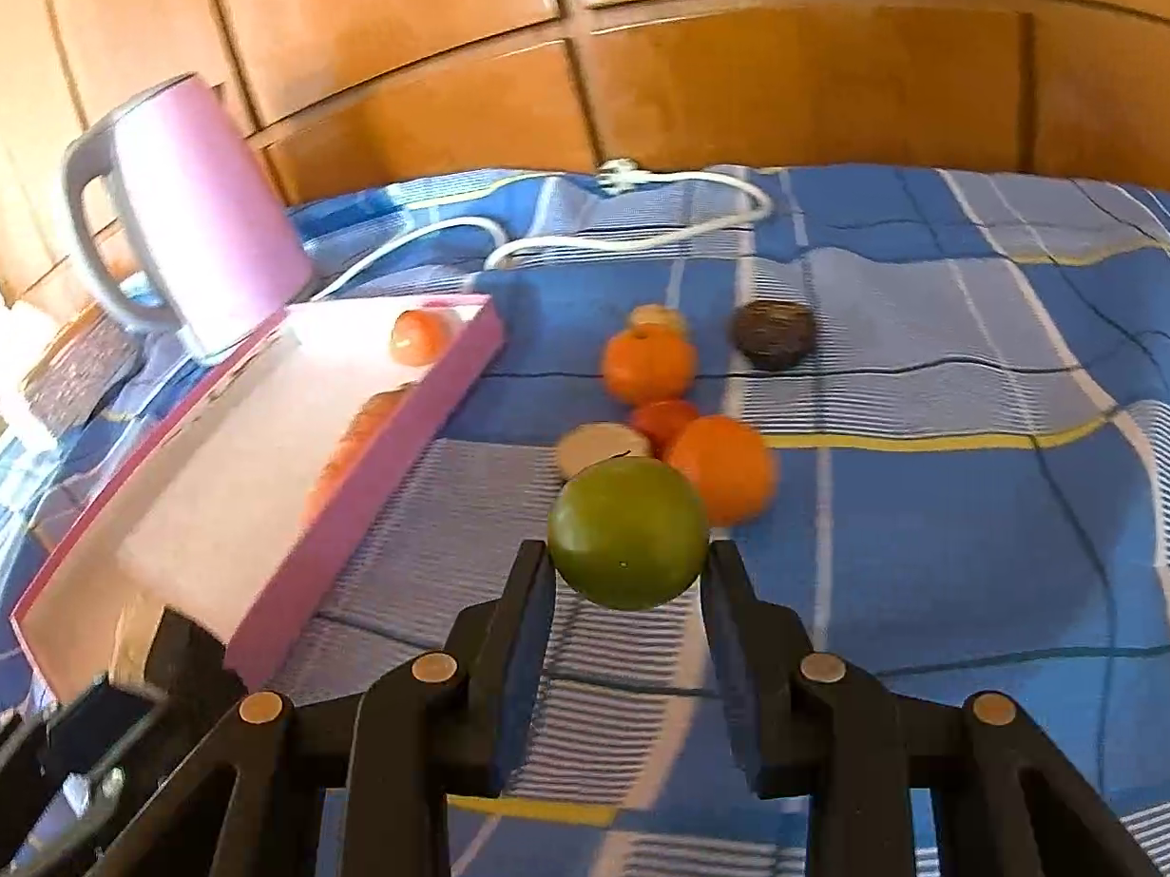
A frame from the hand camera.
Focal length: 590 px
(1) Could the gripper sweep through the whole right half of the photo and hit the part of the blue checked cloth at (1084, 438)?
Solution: yes
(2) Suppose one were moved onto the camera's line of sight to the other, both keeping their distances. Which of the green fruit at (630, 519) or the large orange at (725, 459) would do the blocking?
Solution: the green fruit
